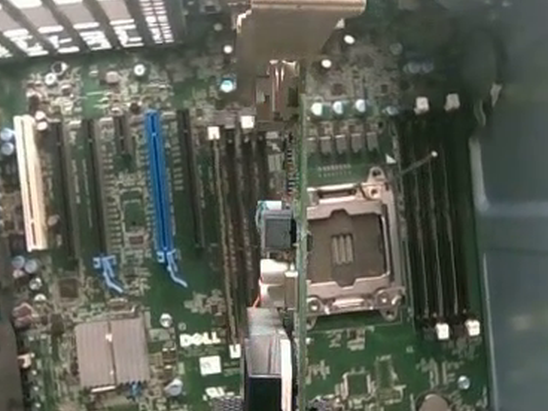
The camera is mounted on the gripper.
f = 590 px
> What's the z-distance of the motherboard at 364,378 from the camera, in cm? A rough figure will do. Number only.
39
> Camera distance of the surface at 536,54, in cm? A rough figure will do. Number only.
31
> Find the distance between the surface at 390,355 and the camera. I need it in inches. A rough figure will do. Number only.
15
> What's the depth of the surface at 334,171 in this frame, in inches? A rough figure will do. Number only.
15
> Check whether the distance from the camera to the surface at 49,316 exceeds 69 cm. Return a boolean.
false
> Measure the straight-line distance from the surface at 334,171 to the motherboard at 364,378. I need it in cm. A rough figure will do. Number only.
14
